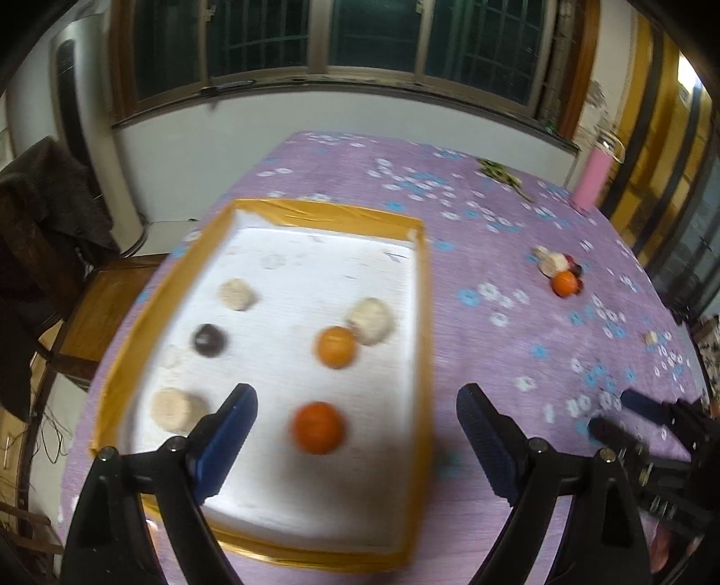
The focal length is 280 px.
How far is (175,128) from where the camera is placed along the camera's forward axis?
1.037 m

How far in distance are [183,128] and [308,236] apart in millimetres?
1463

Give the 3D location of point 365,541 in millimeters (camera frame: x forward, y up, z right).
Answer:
(131, -148, 6)

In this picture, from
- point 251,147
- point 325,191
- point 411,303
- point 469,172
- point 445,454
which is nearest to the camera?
point 445,454

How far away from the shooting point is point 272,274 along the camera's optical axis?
0.270 meters

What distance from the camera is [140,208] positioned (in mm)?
1458

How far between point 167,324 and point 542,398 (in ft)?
1.144

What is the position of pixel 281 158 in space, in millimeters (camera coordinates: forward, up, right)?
(463, 292, -143)

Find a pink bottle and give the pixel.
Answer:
(590, 182)

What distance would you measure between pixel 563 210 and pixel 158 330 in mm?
756

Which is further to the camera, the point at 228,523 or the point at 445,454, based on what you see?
the point at 445,454

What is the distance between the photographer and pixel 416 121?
102.9cm

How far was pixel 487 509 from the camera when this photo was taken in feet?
0.471

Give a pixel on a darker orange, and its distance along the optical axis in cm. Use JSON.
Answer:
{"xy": [319, 427], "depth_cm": 15.5}

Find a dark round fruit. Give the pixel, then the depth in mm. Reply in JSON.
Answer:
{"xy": [209, 339], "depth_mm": 197}

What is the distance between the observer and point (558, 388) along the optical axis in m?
0.207

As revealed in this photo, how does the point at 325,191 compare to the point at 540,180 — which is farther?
the point at 540,180

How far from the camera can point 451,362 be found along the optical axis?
0.222m

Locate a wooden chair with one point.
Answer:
[96,315]

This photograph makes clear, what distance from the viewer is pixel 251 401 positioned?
100 mm

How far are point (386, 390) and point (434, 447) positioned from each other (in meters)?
0.057
